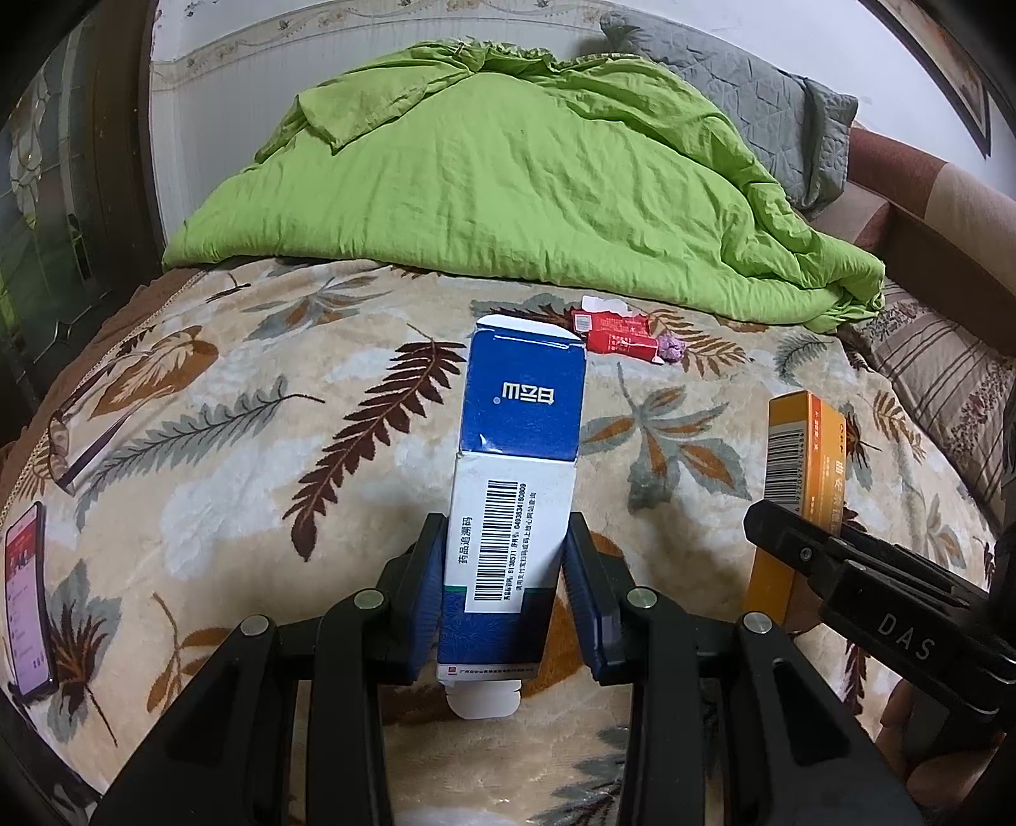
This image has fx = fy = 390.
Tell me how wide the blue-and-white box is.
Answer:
It's about 3.3 cm across.
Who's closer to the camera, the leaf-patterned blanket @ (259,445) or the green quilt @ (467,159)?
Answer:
The leaf-patterned blanket sits closer.
